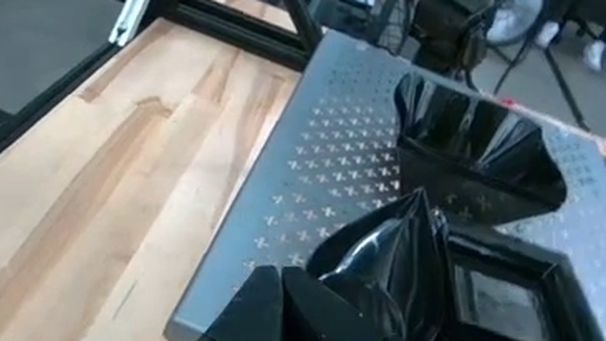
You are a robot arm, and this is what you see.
Camera-to-pixel x=500, y=171 range?
29.3 centimeters.
Camera-to-pixel x=391, y=65 range?
43.3 centimeters.
Camera-to-pixel x=600, y=0 range?
439.8 centimeters.
